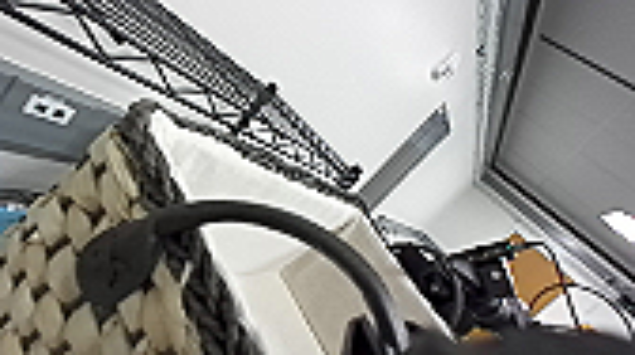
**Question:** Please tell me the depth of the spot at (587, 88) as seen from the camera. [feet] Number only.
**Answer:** 6.2

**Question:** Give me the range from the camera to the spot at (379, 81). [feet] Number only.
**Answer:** 4.1

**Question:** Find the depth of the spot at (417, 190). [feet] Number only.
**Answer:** 8.8

